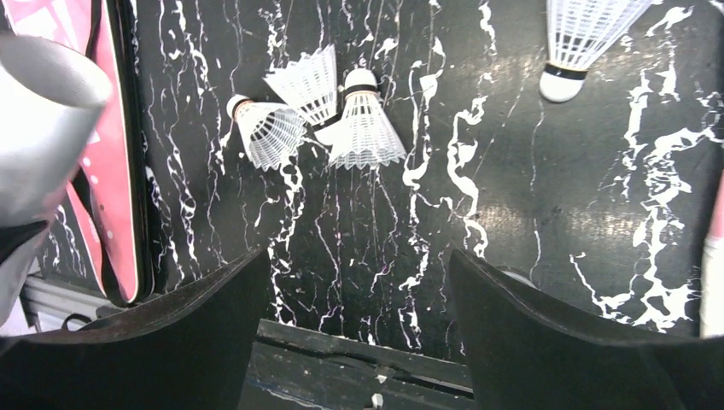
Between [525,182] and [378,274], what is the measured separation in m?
0.158

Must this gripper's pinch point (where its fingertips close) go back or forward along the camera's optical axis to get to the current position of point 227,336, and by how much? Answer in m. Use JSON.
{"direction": "back", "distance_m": 0.044}

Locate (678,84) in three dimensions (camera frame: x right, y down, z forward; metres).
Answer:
(0.204, -0.080, 0.236)

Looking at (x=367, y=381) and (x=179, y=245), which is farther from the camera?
(x=179, y=245)

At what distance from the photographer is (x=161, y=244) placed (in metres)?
0.483

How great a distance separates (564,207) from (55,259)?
74.3cm

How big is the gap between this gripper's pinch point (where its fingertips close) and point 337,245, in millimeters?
224

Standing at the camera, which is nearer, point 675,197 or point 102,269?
point 675,197

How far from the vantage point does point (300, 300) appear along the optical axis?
40.9 centimetres

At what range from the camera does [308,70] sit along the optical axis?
0.939ft

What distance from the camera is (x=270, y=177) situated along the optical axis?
15.15 inches

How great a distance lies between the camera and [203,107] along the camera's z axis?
0.399 m

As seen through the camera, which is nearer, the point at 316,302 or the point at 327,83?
the point at 327,83

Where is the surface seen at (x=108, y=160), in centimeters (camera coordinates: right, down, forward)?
(-32.0, -6.2, 46.1)

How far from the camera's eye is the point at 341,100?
33.2cm

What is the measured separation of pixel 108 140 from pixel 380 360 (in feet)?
1.376

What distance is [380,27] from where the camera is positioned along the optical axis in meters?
0.303

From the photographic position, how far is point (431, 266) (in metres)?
0.336

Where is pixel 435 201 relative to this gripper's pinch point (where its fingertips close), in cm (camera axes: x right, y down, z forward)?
(6.5, -2.7, 17.1)

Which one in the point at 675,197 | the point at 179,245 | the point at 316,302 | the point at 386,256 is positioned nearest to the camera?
the point at 675,197

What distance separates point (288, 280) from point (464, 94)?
26.4cm

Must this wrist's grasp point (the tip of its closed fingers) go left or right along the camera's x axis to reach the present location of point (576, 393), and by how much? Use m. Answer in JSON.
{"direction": "right", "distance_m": 0.038}

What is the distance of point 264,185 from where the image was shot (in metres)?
0.391

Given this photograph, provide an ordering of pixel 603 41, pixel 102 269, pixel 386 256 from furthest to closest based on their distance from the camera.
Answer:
pixel 102 269 > pixel 386 256 > pixel 603 41

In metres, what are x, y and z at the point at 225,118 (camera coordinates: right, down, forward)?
(-0.145, -0.096, 0.390)

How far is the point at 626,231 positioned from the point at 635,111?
0.279 feet
